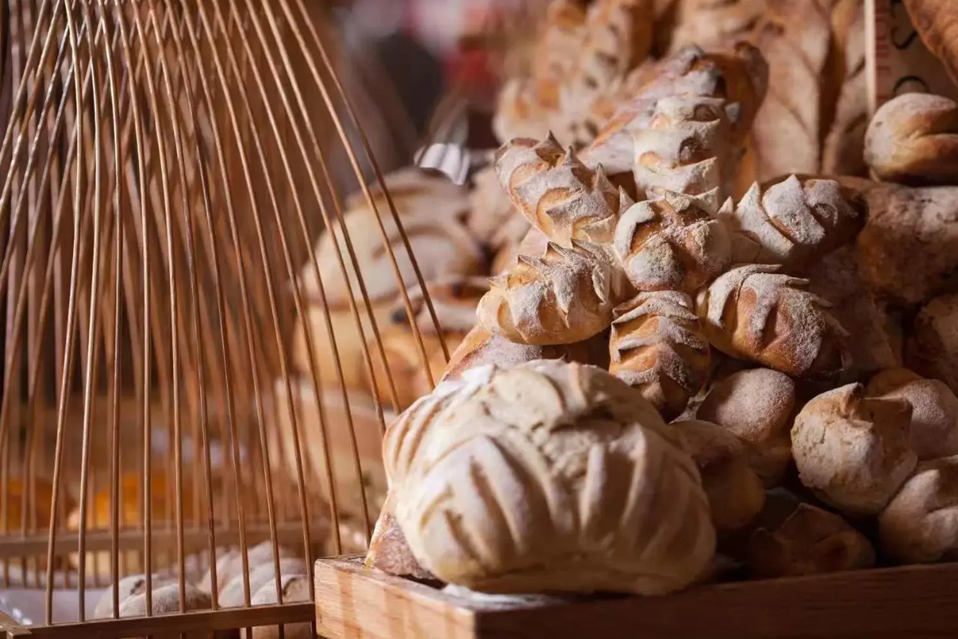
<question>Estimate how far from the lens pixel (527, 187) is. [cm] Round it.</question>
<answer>It's roughly 159cm from the lens.</answer>
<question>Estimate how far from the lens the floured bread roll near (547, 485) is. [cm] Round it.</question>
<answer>It's roughly 126cm from the lens.</answer>
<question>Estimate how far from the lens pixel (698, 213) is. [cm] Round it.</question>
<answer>It's roughly 151cm from the lens.</answer>
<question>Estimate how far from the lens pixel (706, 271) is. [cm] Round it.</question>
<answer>It's roughly 148cm from the lens.</answer>
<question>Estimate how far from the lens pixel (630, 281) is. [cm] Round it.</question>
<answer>It's roughly 148cm from the lens.</answer>
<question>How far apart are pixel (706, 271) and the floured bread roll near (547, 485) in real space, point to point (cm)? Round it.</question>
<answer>About 28cm, straight-line.</answer>
